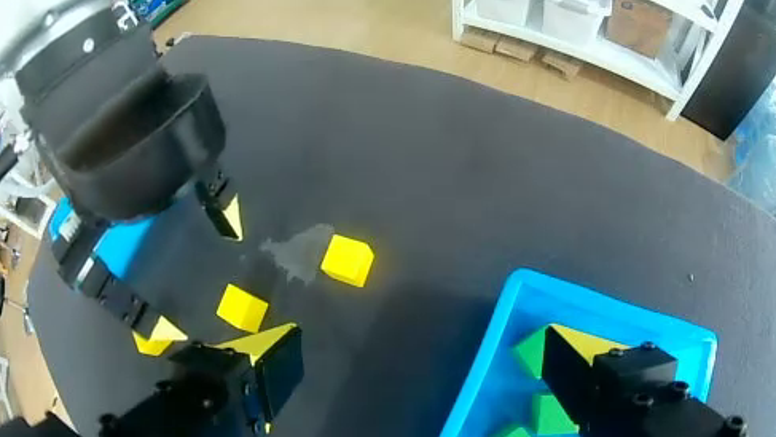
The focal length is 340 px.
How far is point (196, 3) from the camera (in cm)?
214.7
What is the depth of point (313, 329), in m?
0.26
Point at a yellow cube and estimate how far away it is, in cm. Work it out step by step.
Position in the image: (348, 262)
Edge pixels: (325, 252), (369, 267)
Size in the image = sqrt((369 - 325)**2 + (267 - 252)**2) = 46 px
Actual size ~ 3.7 cm
Distance from the camera = focal length * actual size / size in the image = 340 * 3.7 / 46 = 27.3 cm
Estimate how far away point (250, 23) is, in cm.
175.2
